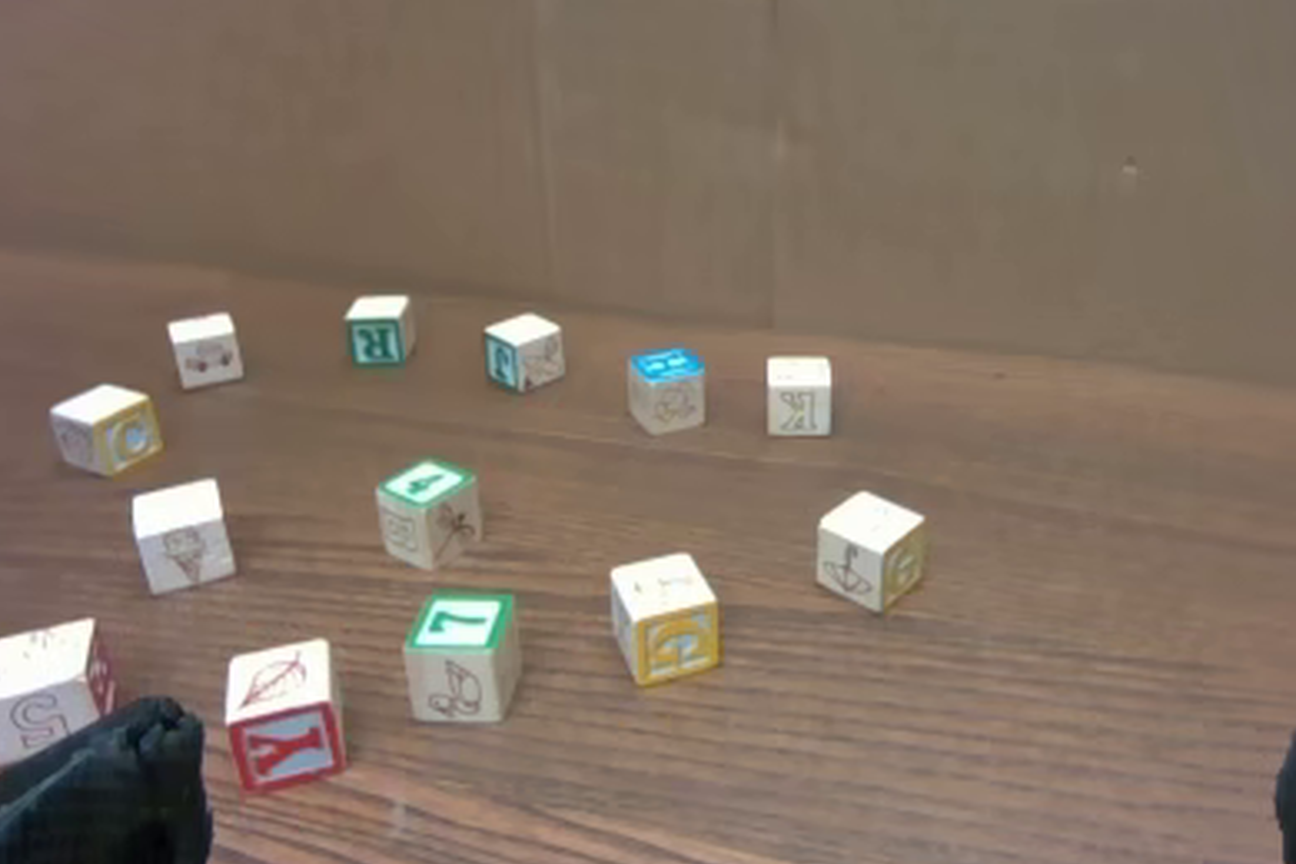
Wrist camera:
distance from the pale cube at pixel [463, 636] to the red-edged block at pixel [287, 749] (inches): 2
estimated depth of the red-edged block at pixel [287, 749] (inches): 13
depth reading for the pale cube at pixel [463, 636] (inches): 14
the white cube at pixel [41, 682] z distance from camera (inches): 13
